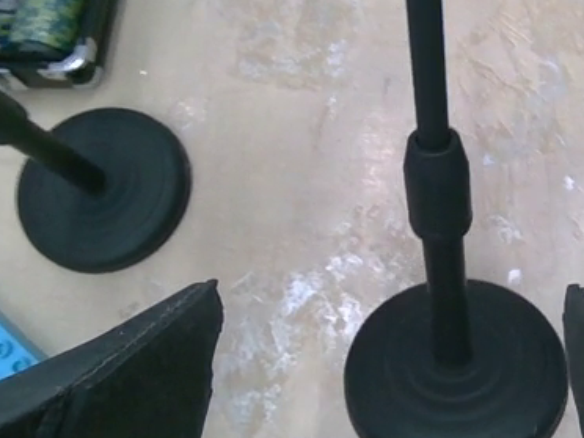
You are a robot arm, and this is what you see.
Does pixel (380, 382) or pixel (127, 393) sit farther from the camera? Answer in JSON. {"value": "pixel (380, 382)"}
So how far away from us is pixel (341, 338) in this picture, in cm? Answer in JSON. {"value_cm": 41.2}
How far is pixel (397, 352) from me, looking through this camera, in cm? Answer in JSON. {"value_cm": 32.5}
is pixel (215, 388) more distant from the lens than pixel (383, 330)
Answer in JSON. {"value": true}
Compute the depth of pixel (300, 225) in camera coordinates. [cm] Answer in JSON. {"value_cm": 43.7}
Estimate the distance that separates pixel (383, 330) and pixel (127, 393). [cm] Answer in JSON. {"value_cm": 23.9}
